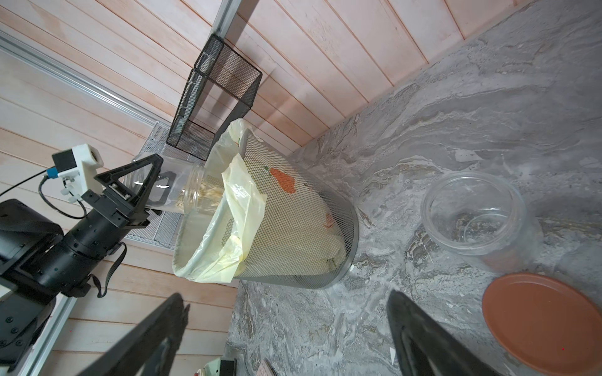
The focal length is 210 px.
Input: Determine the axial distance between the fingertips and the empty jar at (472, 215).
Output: 18 centimetres
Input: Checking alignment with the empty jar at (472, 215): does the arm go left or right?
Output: Right
